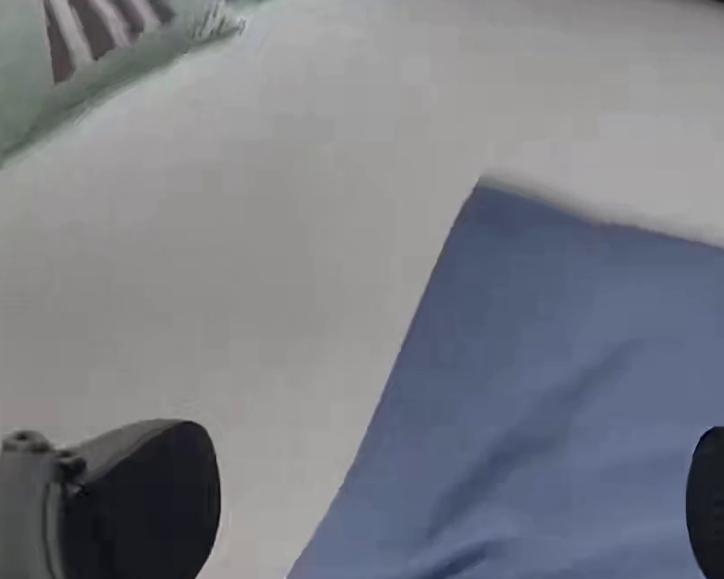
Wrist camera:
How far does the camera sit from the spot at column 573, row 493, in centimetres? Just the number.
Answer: 20.7
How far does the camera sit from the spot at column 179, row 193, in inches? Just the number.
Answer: 14.8
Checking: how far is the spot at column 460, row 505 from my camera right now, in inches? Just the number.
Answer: 8.2
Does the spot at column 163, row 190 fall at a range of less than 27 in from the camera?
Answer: yes
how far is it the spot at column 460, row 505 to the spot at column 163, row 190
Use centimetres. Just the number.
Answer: 31.1
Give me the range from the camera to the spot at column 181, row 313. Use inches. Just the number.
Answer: 11.6
